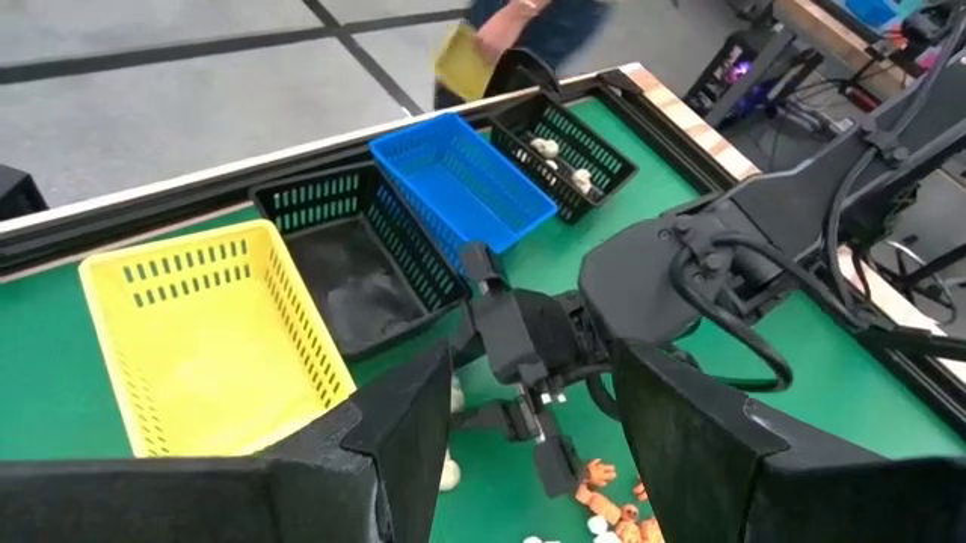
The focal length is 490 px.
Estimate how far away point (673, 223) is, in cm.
25.5
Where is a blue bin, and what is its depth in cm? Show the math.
Location: (474, 198)
Edges: (421, 122), (511, 245)
Size in the image = √((511 - 421)² + (245 - 122)²) = 152 px
Actual size ≈ 15.2 cm
Depth = focal length · actual size / size in the image = 490 · 15.2 / 152 = 49.0 cm
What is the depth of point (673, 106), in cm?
84.0
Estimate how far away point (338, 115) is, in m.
1.769
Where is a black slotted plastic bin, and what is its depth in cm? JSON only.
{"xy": [384, 284], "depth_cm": 42.3}
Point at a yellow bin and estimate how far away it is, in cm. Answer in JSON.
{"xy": [227, 368], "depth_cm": 33.5}
